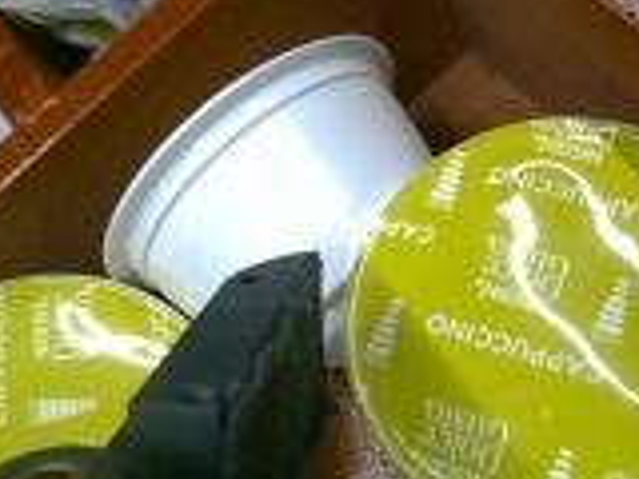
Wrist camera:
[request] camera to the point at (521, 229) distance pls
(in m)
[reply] 0.105 m.
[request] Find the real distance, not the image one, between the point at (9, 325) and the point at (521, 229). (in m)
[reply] 0.073 m.
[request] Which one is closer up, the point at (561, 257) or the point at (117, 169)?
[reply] The point at (561, 257).
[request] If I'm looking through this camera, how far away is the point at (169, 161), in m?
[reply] 0.120 m.
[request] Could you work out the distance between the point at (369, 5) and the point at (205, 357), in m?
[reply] 0.079 m.
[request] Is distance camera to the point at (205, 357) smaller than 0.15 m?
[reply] Yes.
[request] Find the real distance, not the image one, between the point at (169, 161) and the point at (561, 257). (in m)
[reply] 0.053 m.
